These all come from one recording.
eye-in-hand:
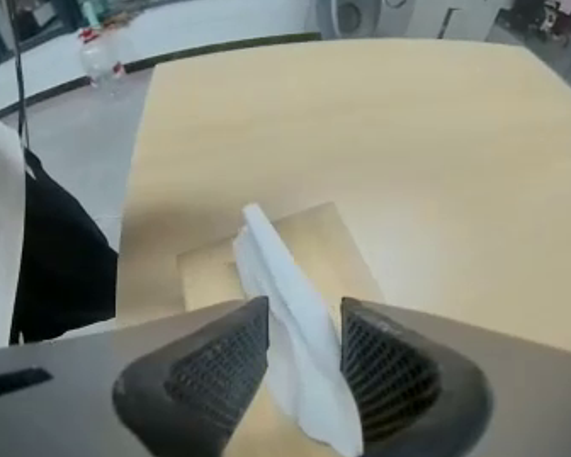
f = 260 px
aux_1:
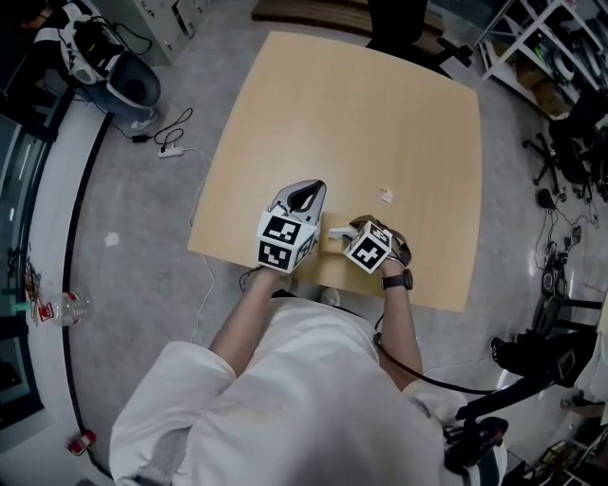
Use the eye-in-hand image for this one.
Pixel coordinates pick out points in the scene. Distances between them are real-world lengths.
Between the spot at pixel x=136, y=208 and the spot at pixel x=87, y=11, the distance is 2094 mm.
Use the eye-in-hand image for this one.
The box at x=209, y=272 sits 253 mm from the camera.
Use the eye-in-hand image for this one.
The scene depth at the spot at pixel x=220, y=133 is 329 mm.
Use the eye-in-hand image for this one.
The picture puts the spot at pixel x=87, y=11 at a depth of 1165 mm.
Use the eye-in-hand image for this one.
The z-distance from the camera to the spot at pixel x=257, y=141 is 320 mm.
